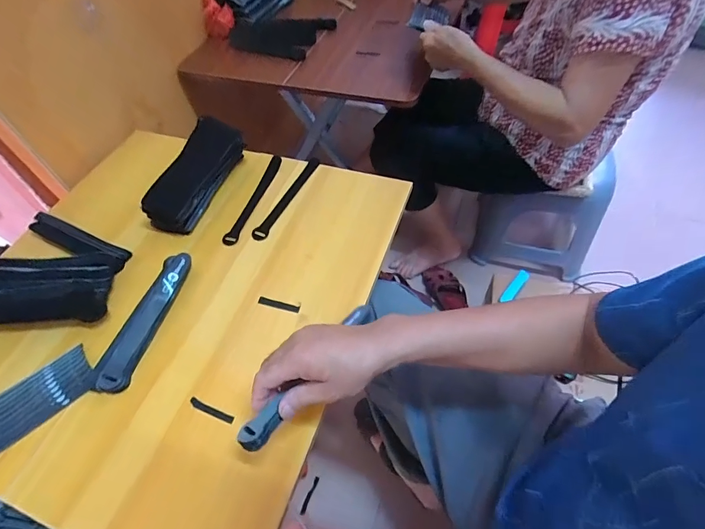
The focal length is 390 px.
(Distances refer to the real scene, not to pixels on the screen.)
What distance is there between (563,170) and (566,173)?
12 millimetres

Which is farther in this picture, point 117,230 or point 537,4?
point 117,230

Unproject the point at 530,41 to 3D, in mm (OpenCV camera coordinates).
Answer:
(319, -399, 691)

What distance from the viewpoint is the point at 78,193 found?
75.7 centimetres

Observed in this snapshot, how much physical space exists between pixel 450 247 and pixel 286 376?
0.821m

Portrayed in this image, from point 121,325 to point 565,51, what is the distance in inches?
32.18

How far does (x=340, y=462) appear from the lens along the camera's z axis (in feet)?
2.710

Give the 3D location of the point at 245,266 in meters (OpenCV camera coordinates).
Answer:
(-0.162, 0.003, 0.583)

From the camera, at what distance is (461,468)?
0.478 m

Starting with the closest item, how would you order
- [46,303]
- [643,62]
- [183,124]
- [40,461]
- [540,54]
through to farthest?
[40,461]
[46,303]
[643,62]
[540,54]
[183,124]

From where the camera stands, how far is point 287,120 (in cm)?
98.4

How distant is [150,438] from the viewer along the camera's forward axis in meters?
0.441

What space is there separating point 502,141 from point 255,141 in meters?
0.640

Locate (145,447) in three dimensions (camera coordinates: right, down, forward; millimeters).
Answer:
(-233, 206, 435)

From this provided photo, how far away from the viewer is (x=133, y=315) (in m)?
0.519

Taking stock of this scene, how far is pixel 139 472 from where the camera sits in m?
0.419

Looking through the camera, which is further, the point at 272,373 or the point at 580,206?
the point at 580,206

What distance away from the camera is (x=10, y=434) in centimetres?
44.9

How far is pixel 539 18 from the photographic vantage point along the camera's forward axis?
2.273ft

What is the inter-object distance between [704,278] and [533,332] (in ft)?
0.468

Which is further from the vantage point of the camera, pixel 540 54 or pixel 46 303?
pixel 540 54

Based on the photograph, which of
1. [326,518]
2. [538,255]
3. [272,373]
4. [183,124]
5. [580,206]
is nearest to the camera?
[272,373]

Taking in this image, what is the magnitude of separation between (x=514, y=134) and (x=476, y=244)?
1.263 feet
